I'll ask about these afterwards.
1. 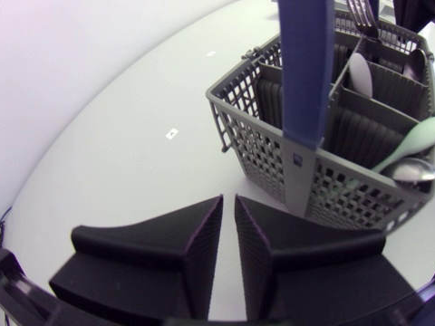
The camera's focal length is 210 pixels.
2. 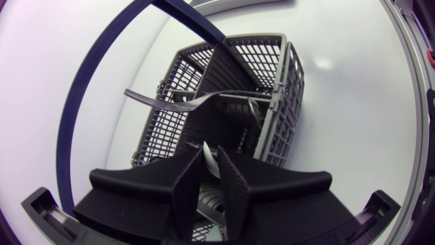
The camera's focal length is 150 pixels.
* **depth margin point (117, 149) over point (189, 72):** 292 millimetres
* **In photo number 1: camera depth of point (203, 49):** 441 millimetres
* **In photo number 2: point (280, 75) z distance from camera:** 104 millimetres
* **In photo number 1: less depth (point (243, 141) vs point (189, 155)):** point (243, 141)
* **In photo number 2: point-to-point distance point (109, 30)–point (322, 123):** 237 millimetres
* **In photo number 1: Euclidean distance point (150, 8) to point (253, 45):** 386 millimetres
